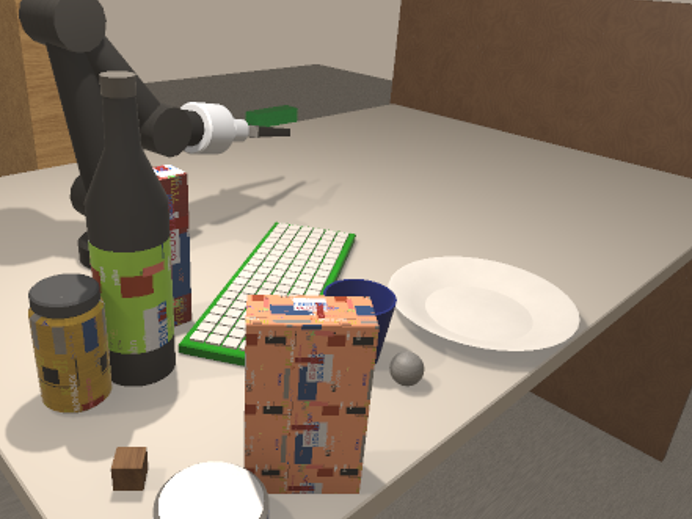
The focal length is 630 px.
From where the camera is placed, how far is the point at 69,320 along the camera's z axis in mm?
531

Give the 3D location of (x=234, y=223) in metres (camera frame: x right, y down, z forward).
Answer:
(-0.180, -0.058, 1.000)

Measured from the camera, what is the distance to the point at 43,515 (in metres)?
0.475

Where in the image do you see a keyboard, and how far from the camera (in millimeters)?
[267,272], 824 millimeters

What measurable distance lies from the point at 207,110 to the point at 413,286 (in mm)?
374

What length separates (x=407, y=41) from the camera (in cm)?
178.1

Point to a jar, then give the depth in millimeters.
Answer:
(69, 342), 536 millimeters

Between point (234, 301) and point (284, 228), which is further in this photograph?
point (284, 228)

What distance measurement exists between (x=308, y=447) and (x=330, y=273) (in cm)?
36.8

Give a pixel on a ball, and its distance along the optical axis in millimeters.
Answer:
(407, 369), 641 millimeters

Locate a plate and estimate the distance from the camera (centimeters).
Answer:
[484,303], 82.4 centimeters

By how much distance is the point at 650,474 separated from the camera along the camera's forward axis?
158.7cm

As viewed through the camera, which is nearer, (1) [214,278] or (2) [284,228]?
(1) [214,278]

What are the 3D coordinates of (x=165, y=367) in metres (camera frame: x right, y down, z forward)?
(-0.184, 0.111, 0.632)

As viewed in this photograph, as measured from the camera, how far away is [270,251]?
88.6 cm

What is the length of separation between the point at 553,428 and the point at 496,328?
1061mm

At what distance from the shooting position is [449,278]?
0.868 m

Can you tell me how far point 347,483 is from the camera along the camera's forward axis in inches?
20.42

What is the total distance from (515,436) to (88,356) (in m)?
1.342

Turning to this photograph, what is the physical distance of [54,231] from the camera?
3.023ft
